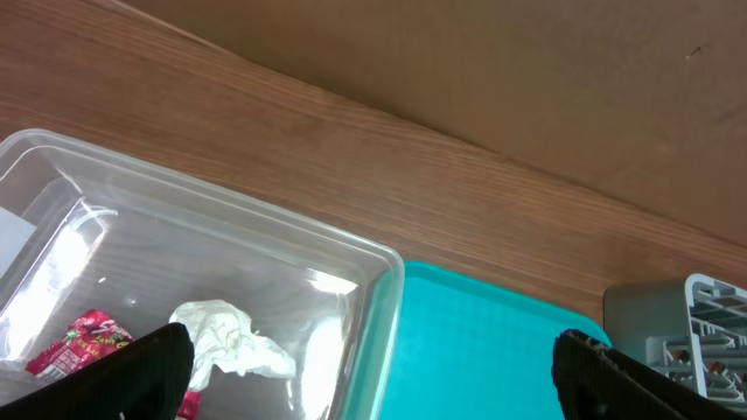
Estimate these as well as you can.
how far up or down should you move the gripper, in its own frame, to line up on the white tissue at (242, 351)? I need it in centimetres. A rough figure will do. down 17 centimeters
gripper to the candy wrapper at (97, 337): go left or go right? left
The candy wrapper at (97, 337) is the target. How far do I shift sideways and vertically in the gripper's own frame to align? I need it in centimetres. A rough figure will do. left 22 centimeters and down 15 centimeters
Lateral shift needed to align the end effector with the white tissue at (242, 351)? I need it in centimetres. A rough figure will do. left 11 centimeters
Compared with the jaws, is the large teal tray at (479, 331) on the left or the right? right
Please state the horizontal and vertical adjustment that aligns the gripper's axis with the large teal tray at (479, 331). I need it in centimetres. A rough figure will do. right 12 centimeters and down 24 centimeters
